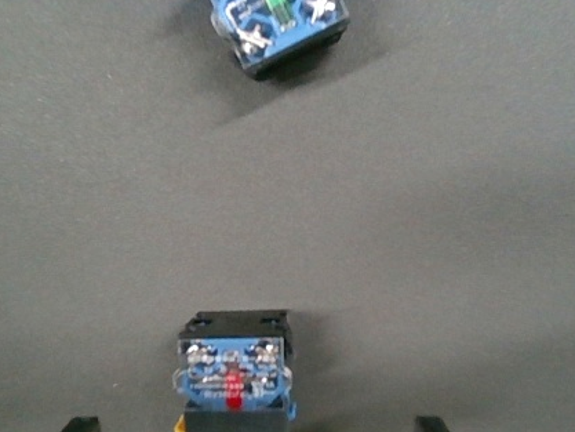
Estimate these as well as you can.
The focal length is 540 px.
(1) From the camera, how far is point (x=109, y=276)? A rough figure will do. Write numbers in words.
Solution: Seven inches.
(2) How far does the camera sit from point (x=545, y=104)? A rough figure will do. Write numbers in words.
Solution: Seven inches.
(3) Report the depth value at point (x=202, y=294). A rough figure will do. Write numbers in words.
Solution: Seven inches.
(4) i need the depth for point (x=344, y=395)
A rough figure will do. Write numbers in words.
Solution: Eight inches.
